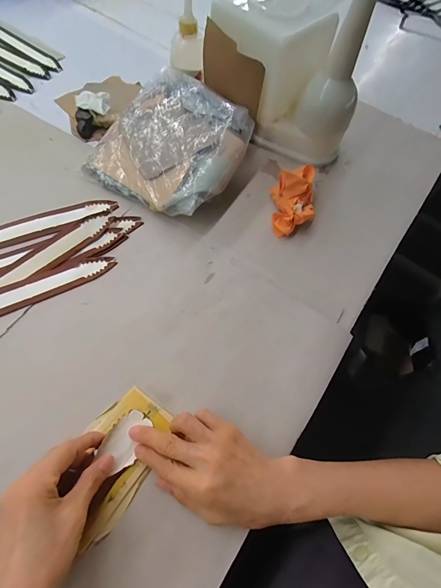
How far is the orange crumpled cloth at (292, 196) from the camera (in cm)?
46.7
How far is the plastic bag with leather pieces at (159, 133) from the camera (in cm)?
49.5
